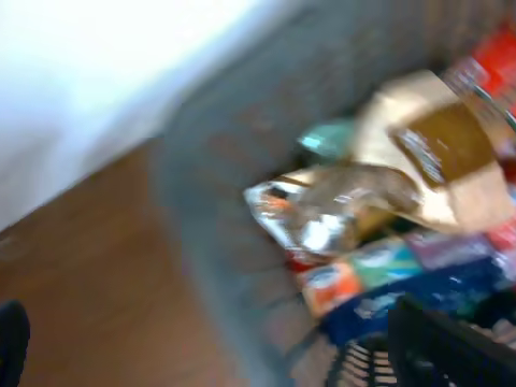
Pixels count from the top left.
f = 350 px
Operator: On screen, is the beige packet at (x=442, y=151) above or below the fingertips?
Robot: above
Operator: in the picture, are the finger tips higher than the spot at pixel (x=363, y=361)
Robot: yes
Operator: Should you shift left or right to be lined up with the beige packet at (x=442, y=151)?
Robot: right
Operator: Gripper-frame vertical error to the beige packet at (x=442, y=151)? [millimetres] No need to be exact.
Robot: 31 down
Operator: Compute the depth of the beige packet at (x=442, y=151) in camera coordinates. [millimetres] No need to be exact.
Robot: 313
